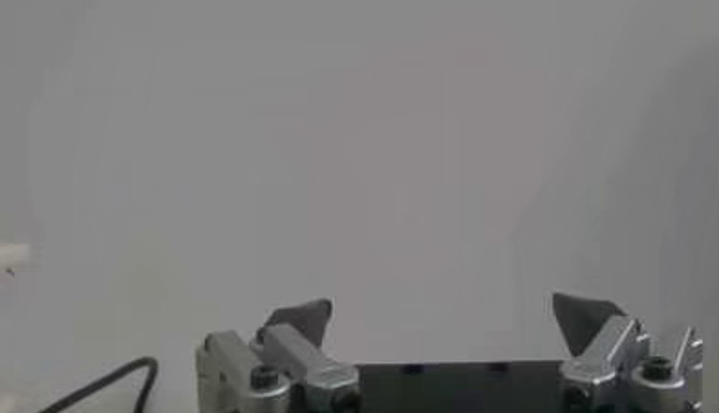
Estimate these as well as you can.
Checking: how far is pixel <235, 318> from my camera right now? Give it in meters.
0.544m

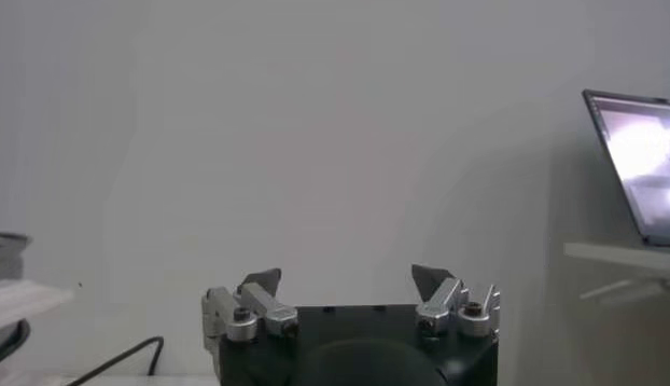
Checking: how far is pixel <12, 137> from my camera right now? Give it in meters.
0.503m

